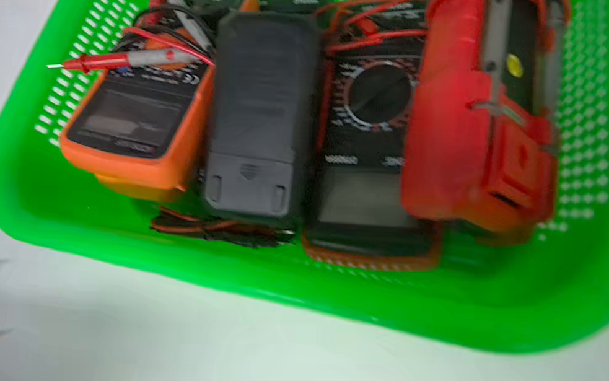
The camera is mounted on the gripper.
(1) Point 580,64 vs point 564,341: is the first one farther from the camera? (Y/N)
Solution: Y
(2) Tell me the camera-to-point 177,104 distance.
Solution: around 26.6 centimetres
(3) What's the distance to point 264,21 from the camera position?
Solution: around 24.9 centimetres
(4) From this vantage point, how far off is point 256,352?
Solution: around 28.5 centimetres
